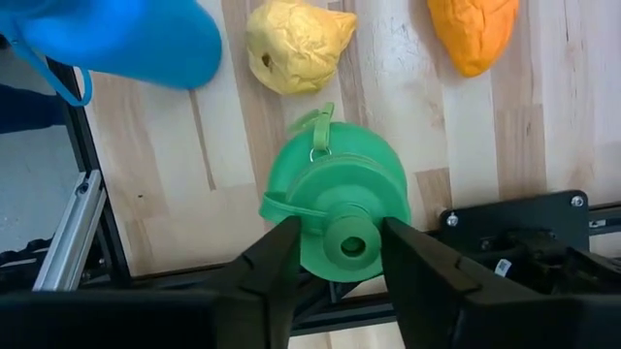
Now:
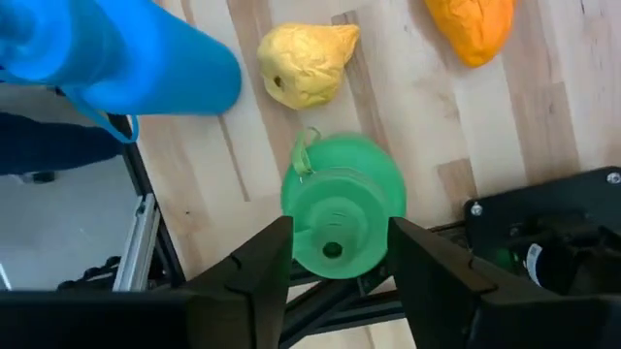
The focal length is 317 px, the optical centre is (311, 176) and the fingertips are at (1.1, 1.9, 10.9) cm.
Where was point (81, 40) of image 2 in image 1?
out of view
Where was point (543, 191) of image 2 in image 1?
[514, 208]
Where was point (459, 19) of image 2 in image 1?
[462, 25]
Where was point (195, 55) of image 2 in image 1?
[177, 13]
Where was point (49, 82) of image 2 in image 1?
out of view
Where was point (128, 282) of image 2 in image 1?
[58, 272]
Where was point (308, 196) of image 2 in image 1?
[319, 179]
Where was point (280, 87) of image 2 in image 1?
[268, 67]
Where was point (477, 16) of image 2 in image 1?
[480, 26]
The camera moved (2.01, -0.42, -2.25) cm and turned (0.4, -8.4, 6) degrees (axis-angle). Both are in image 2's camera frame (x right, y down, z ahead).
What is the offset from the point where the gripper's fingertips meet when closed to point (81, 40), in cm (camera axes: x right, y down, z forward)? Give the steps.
In image 1: out of view, so can't triangulate
Depth by eye ≈ 14.2 cm
Right of the camera = (x - centre x) * depth / focal length = (81 - 311) * 14.2 / 317 = -10.3 cm
Down from the camera = (y - centre y) * depth / focal length = (40 - 176) * 14.2 / 317 = -6.1 cm
From the fingertips = (right, down, depth) - fingertips = (-10.3, -6.1, 14.2) - (1.1, 1.9, 10.9) = (-11.4, -8.0, 3.3) cm
Would closing now pinch that exact spot? no
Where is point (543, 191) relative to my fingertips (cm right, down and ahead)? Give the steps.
In image 1: (514, 208)
Lens distortion: small
Corrected for the turn = (514, 208) rotated by (-0.4, 8.4, -6) degrees = (590, 188)
Shift in x = 590 - 543 = 47 px
Pixels from centre = 590 - 311 = 279 px
Depth = (focal length * move right - pixels from centre * move ahead) / shift = (317 * 2.01 - 279 * (-2.25)) / 47 = (637.17 - (-627.75)) / 47 = 1264.92 / 47 = 26.9 cm
Right of the camera ≈ 20.0 cm
Down from the camera ≈ 1.3 cm
From the fingertips = (right, down, depth) - fingertips = (20.0, 1.3, 26.9) - (1.1, 1.9, 10.9) = (18.9, -0.6, 16.0) cm
Would closing now pinch that exact spot? no
